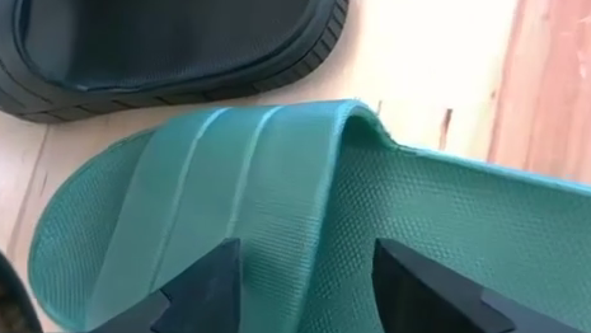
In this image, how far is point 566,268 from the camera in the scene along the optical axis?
0.117m

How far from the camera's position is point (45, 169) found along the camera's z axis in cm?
23.0

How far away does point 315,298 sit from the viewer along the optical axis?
126 mm

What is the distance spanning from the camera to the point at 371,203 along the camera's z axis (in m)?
0.129

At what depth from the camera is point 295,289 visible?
9.7 cm

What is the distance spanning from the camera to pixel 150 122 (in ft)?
0.699

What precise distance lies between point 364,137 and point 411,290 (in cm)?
5.6

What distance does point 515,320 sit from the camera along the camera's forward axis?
6.3 cm

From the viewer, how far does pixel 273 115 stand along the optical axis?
0.386ft

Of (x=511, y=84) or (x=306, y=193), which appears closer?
(x=306, y=193)

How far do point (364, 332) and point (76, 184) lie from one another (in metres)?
0.116

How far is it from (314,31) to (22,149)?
0.194m

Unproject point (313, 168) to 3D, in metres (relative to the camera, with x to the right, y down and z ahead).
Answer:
(0.004, 0.001, 0.104)

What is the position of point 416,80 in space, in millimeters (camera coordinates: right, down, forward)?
(49, -35, 173)

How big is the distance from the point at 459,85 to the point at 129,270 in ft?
0.457

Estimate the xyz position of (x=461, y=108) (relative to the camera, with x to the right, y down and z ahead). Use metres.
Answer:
(0.064, -0.022, 0.164)

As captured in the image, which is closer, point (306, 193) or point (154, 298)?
point (154, 298)

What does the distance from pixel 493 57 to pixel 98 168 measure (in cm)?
15.7

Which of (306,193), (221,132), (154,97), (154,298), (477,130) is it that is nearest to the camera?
(154,298)

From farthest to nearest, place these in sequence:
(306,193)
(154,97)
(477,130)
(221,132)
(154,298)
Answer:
(154,97) > (477,130) > (221,132) > (306,193) > (154,298)

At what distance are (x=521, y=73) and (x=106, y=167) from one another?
16.0cm

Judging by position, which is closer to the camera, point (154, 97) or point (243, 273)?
point (243, 273)

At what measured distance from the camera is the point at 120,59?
0.195m
